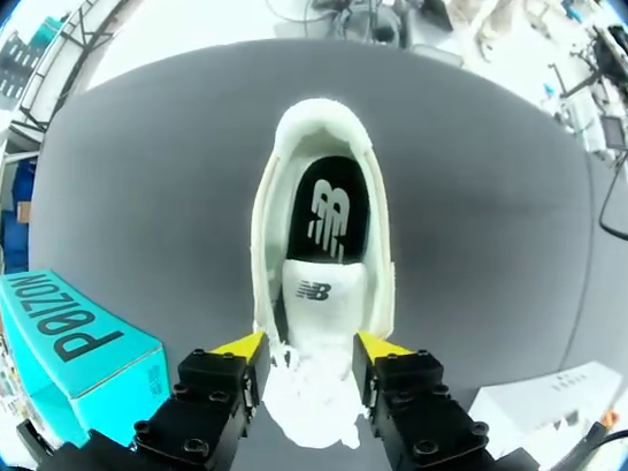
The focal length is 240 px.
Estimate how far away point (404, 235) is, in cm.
21.6
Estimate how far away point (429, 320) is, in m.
0.214
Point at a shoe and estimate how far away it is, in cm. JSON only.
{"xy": [320, 251], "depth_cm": 18.1}
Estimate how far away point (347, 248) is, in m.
0.176
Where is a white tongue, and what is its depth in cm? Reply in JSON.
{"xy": [323, 293], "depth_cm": 13.8}
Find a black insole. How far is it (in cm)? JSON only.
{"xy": [330, 217], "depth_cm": 17.9}
